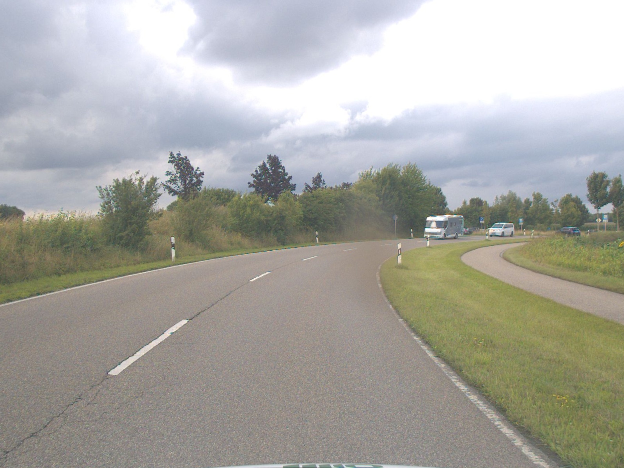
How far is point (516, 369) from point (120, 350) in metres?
4.66

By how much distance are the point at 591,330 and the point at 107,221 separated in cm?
2325

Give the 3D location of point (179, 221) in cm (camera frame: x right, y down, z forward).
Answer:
(-757, -67, 3592)

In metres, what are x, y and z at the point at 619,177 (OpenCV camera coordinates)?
(37.59, -6.57, 77.59)

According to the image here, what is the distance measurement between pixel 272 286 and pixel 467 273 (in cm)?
803

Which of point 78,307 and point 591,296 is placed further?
point 591,296

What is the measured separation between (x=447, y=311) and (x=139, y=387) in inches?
279

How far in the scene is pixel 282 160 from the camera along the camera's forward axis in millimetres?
69503

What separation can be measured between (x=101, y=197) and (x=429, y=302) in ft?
66.5

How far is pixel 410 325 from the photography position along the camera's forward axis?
10.5 meters

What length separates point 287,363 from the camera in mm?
7210

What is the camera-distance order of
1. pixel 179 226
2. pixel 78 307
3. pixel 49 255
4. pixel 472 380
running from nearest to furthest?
pixel 472 380
pixel 78 307
pixel 49 255
pixel 179 226

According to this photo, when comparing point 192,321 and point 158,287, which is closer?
point 192,321

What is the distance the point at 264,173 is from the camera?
6989 cm

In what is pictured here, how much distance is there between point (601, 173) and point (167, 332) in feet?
236

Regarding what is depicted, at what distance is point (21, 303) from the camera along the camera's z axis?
1201 centimetres

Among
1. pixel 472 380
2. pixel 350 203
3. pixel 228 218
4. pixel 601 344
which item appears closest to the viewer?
pixel 472 380

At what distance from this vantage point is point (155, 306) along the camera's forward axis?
12.0 metres

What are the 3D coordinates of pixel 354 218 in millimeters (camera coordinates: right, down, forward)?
(4506, -1602, 67519)

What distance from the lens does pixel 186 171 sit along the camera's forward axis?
49.5m

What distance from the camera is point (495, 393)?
5874 millimetres

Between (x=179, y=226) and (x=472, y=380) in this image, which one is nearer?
(x=472, y=380)

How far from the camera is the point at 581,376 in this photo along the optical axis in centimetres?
679
